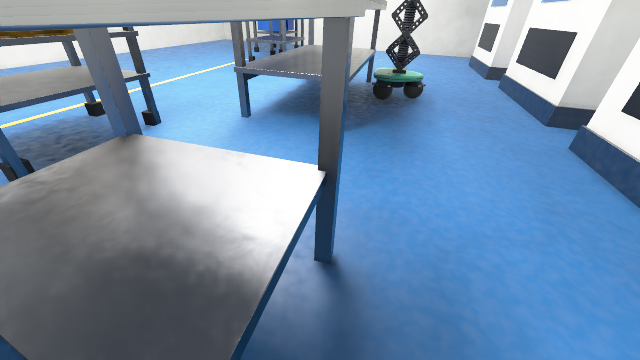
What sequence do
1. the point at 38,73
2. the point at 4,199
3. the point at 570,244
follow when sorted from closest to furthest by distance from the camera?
the point at 4,199 → the point at 570,244 → the point at 38,73

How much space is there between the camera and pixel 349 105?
2.672 m

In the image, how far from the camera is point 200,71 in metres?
3.744

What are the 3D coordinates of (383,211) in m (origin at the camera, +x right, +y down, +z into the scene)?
(0.299, 0.148, 1.262)

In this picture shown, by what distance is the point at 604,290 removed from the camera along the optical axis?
936mm

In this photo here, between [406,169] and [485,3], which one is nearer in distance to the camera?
[406,169]

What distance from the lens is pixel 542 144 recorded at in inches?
79.54

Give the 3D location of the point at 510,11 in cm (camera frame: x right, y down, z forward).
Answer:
(257.3, -227.6, 361.9)

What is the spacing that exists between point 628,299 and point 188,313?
136.0 centimetres

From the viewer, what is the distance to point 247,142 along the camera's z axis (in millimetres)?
1849

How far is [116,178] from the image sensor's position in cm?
71.2

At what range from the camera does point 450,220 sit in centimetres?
122.6

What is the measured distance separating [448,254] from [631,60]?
5.803ft

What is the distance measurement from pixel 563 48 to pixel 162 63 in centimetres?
496.1

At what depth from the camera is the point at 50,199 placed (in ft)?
2.058

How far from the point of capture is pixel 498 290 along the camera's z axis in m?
0.920

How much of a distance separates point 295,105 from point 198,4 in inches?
100.85

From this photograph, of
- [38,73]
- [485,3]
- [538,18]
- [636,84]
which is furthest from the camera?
[485,3]

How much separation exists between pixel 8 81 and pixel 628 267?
317.6cm

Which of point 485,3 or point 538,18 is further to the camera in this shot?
point 485,3

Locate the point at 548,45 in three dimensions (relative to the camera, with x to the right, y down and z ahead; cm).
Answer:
(219.6, -129.2, 257.4)

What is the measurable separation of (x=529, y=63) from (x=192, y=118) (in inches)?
136.09

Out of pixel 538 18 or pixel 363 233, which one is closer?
pixel 363 233
